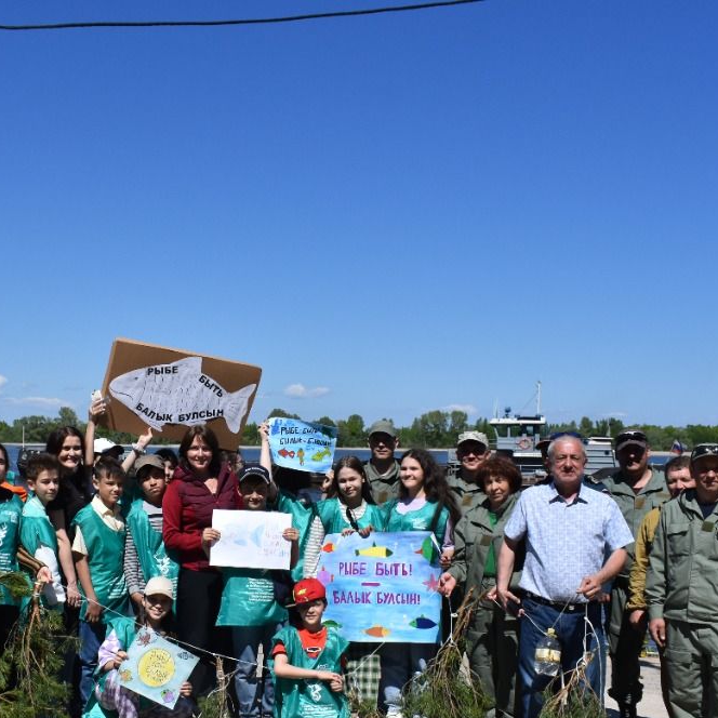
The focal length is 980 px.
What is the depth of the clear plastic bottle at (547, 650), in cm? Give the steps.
Endpoints: (550, 627), (546, 677)
Physical span ≈ 28.7 cm
Span in the image = √((550 − 546)² + (677 − 627)²) = 50 px
Distance from the camera = focal length × physical span ÷ span in the image = 980 × 28.7 ÷ 50 = 562.5 cm
